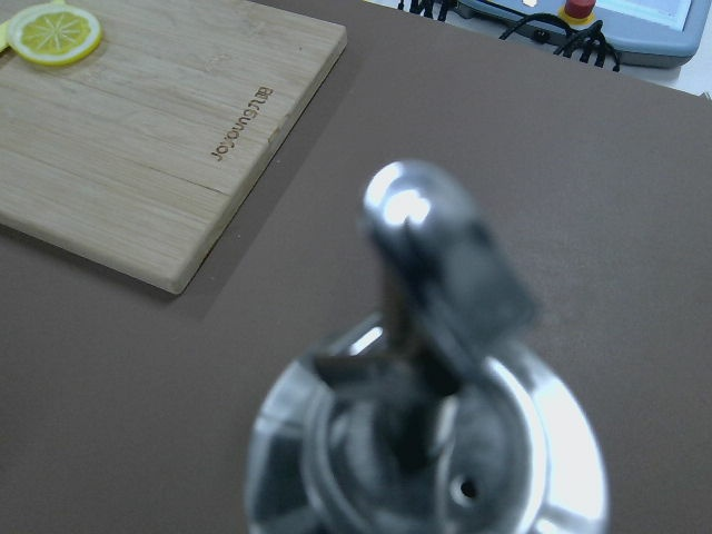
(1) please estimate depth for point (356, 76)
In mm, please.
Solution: Point (356, 76) is at a depth of 384 millimeters.
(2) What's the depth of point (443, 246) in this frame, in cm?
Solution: Relative to the camera, point (443, 246) sits at a depth of 16.9 centimeters.
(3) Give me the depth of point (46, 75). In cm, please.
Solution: The z-distance from the camera to point (46, 75) is 35.9 centimeters.
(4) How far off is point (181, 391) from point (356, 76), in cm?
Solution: The straight-line distance between point (356, 76) and point (181, 391) is 25.4 centimeters.
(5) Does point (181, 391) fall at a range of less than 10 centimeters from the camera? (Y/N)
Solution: N
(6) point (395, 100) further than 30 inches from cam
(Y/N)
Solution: N
